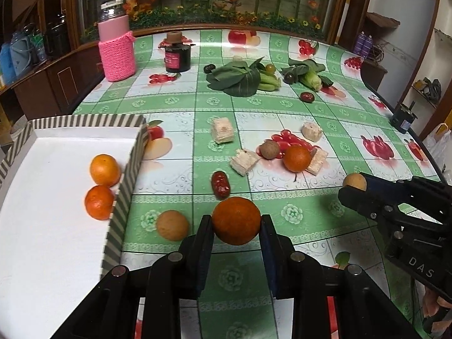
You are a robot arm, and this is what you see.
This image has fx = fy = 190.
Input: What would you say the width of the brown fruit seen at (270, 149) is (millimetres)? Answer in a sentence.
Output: The width of the brown fruit seen at (270, 149) is 23 mm.
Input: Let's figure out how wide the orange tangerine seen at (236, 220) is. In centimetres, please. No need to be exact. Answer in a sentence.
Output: The span of the orange tangerine seen at (236, 220) from edge to edge is 3 cm.
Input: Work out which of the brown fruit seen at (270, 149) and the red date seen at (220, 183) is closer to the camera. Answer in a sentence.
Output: Between the brown fruit seen at (270, 149) and the red date seen at (220, 183), the one that comes first in depth is the red date.
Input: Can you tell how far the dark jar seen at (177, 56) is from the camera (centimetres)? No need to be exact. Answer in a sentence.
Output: From where the picture was taken, the dark jar seen at (177, 56) is about 33 cm away.
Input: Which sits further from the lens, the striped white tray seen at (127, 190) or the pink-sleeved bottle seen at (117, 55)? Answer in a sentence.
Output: Between the pink-sleeved bottle seen at (117, 55) and the striped white tray seen at (127, 190), the one lying at greater depth is the pink-sleeved bottle.
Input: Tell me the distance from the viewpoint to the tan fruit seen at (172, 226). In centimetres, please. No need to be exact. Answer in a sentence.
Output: Seen from the camera, the tan fruit seen at (172, 226) lies at a depth of 14 cm.
